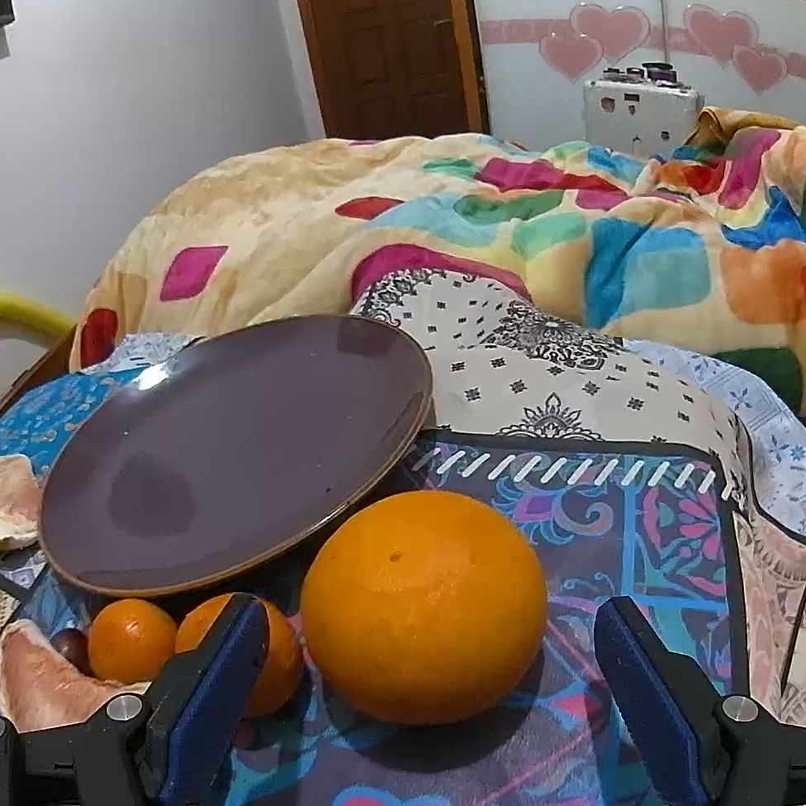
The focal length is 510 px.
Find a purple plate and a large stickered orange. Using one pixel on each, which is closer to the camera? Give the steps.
Purple plate: at (234, 447), depth: about 22.3 cm
Large stickered orange: at (422, 600), depth: about 10.6 cm
Comparison: 10.6 < 22.3
Closer to the camera: large stickered orange
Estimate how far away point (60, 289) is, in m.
1.128
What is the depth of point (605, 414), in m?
0.201
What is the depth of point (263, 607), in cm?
10.7
